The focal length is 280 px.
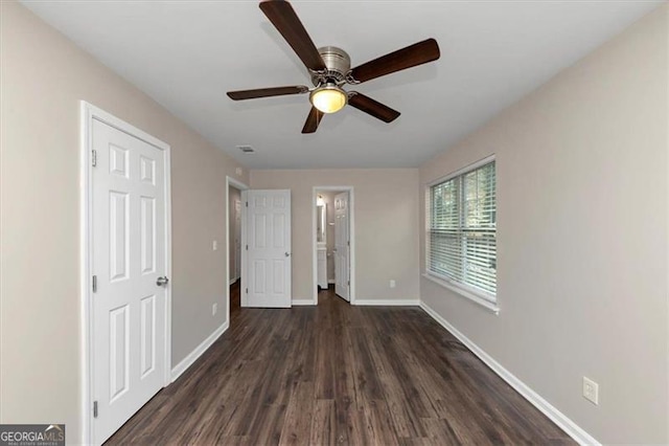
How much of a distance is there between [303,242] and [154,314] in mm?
2833

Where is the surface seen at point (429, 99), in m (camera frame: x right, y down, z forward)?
(0.76, -0.99, 2.24)

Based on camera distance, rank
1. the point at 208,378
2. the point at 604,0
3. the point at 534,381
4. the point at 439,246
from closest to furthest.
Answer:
the point at 604,0, the point at 534,381, the point at 208,378, the point at 439,246

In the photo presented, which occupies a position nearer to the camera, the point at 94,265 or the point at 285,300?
the point at 94,265

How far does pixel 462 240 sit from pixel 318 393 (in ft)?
7.76

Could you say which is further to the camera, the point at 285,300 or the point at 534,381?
the point at 285,300

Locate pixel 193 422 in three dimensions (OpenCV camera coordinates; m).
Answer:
(-0.97, 1.38, 1.93)

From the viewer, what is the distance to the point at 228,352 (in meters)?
3.02

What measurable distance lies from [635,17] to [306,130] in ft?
6.08

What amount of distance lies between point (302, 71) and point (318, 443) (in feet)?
7.70

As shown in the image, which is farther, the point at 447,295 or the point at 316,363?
the point at 447,295

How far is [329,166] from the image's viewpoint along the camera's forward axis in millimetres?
4652

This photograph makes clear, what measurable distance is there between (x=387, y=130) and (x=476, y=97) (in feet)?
3.00

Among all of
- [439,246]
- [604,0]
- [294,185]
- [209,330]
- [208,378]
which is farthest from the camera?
[294,185]

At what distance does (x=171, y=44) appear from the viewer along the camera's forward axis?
1546 millimetres

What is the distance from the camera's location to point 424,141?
334 centimetres

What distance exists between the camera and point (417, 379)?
96.4 inches

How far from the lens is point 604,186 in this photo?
159 centimetres

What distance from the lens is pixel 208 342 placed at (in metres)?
3.15

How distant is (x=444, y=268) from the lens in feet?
13.0

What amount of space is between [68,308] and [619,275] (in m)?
2.98

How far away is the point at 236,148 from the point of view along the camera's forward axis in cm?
349

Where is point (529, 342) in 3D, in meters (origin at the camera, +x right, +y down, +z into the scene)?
(1.52, 0.93, 2.17)
